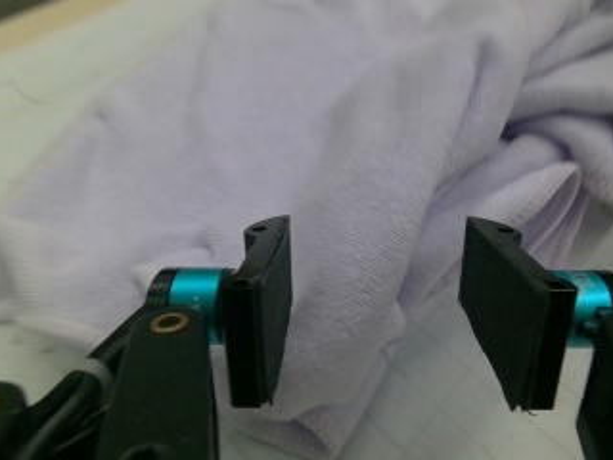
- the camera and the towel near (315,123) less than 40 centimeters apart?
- yes
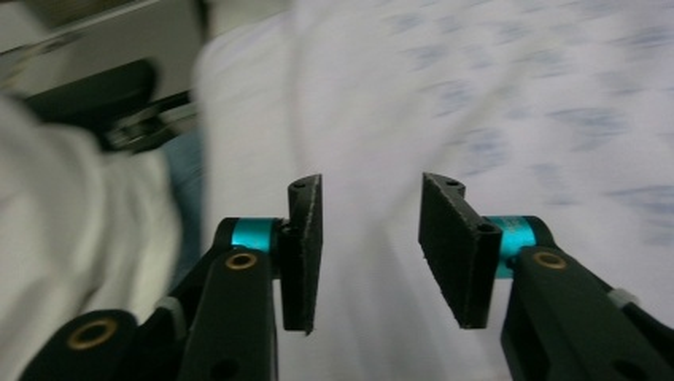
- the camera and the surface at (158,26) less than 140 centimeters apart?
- no
